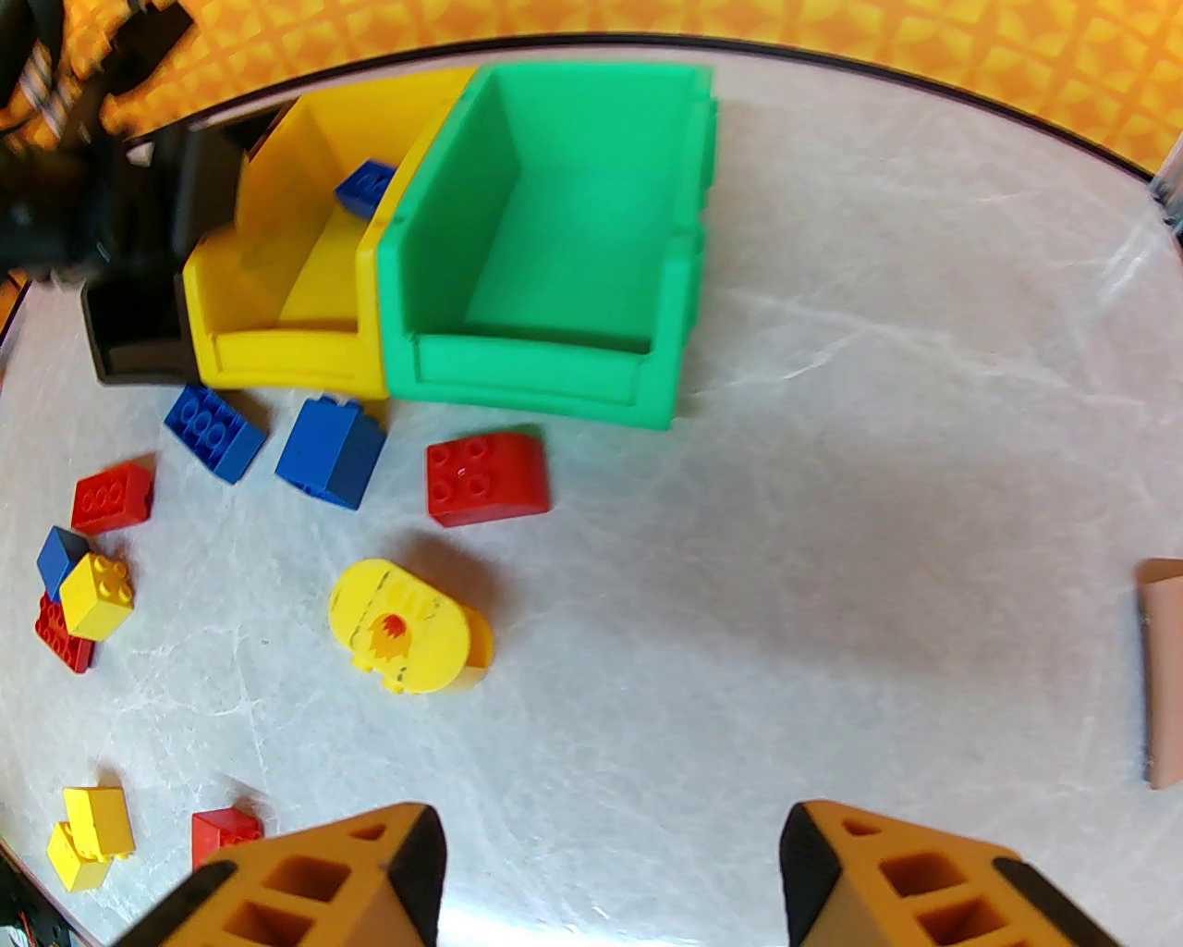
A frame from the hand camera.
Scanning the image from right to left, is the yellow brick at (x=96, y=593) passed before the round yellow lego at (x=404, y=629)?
no

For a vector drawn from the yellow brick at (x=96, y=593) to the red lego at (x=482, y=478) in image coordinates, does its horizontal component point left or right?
right

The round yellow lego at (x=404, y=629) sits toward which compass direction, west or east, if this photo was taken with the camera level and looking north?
west

